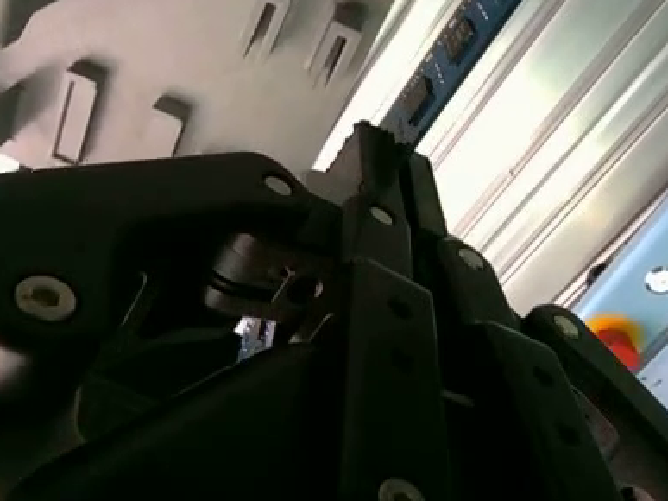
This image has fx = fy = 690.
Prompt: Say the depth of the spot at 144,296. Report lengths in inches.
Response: Maybe 4.1 in.

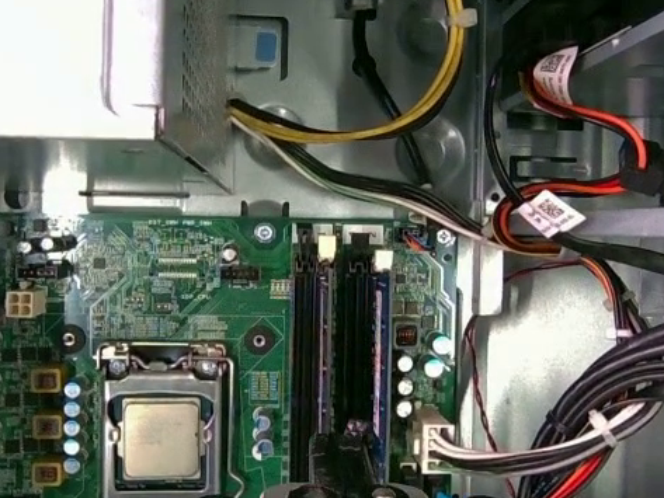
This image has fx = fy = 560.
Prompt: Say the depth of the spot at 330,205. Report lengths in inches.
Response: Maybe 9.2 in.

